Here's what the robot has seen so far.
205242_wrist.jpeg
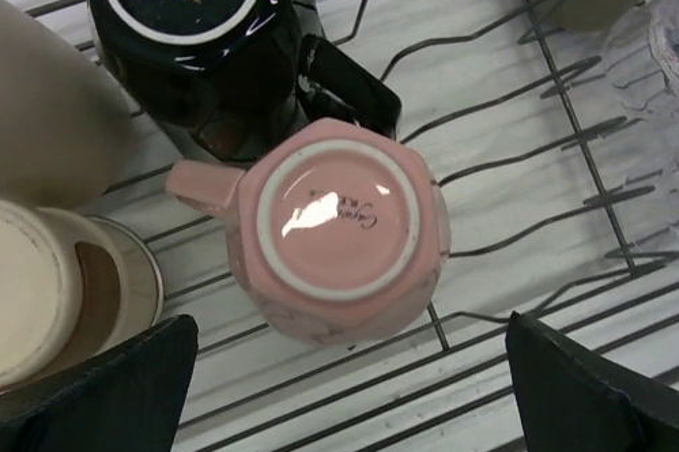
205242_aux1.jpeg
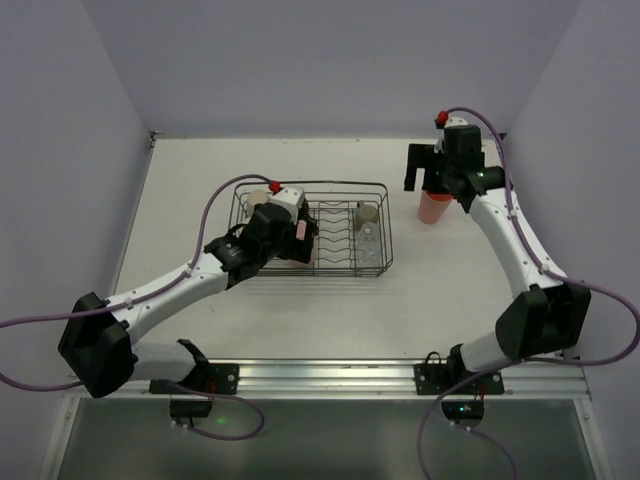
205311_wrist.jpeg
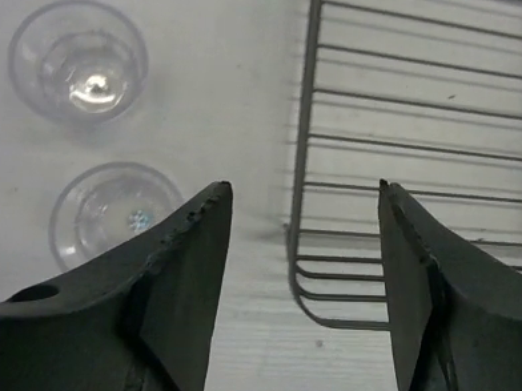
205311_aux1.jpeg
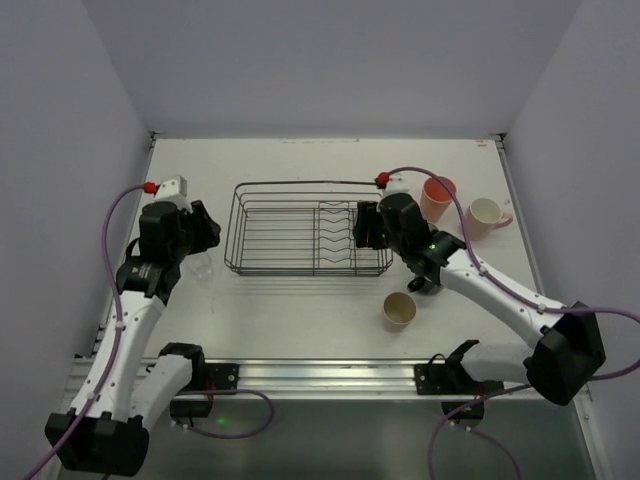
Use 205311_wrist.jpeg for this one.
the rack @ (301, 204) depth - 13.2 in
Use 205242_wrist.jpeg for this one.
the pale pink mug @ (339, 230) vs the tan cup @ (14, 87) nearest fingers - the pale pink mug
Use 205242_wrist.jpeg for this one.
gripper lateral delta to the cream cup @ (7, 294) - 4.4 in to the left
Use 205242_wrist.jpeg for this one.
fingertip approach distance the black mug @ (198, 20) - 3.0 in
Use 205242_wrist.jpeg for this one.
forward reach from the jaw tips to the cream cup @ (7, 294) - 1.1 in
